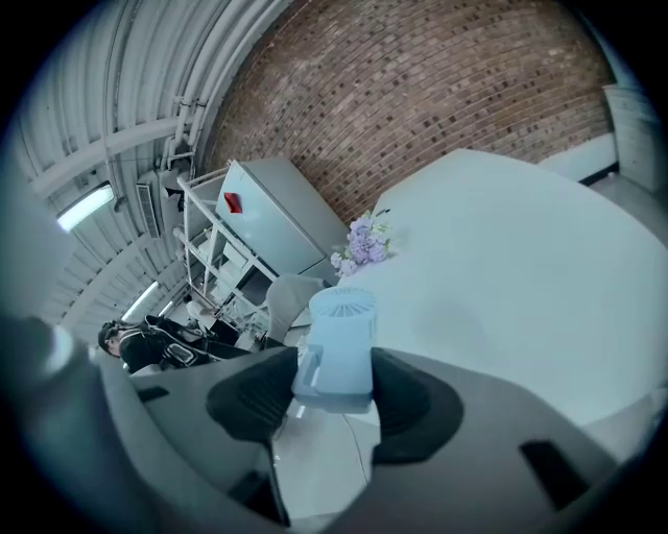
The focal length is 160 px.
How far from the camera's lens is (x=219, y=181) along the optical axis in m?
1.284

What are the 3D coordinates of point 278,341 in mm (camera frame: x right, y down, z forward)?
(-351, 445, 904)

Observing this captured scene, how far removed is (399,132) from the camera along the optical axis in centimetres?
87.1

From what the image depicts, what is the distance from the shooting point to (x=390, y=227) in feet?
1.676

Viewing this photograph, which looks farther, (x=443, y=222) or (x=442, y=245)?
(x=443, y=222)

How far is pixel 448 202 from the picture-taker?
0.366 m

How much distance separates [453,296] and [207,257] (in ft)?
7.375

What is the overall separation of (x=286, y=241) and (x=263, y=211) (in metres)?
0.255

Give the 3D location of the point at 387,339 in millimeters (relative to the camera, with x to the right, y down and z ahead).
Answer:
(80, 105, 220)

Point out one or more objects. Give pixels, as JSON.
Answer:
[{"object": "pale blue fan", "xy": [341, 323]}, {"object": "desk", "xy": [501, 261]}]

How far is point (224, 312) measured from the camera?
260.6cm

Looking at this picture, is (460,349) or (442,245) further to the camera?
(442,245)

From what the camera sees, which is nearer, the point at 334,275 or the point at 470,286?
the point at 470,286

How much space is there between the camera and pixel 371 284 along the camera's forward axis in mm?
355

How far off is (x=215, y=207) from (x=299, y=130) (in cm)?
98.7

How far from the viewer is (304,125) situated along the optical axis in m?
1.021

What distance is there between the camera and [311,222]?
3.582 ft

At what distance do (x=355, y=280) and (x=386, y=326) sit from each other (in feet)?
0.633
